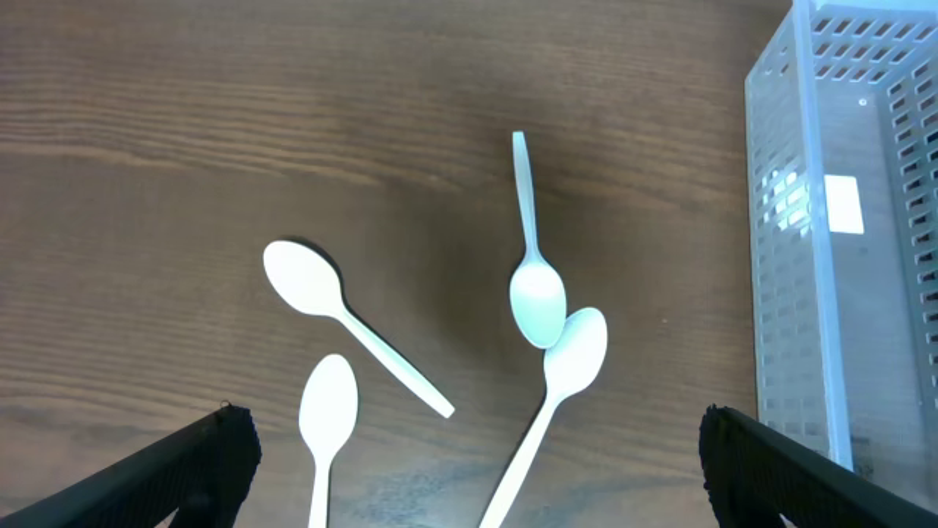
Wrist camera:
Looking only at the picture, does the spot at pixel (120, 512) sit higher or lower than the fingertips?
lower
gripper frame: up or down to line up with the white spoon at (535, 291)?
down
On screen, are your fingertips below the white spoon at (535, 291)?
yes
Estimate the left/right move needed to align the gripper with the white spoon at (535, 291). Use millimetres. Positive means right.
+42
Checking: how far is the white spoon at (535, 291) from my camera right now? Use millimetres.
318
